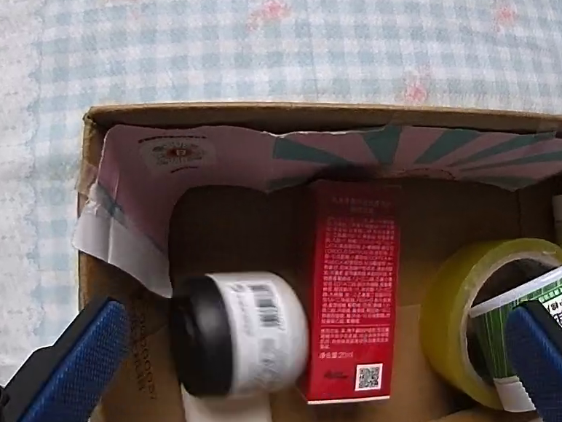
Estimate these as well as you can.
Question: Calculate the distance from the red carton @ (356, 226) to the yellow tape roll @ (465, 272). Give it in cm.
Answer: 6.4

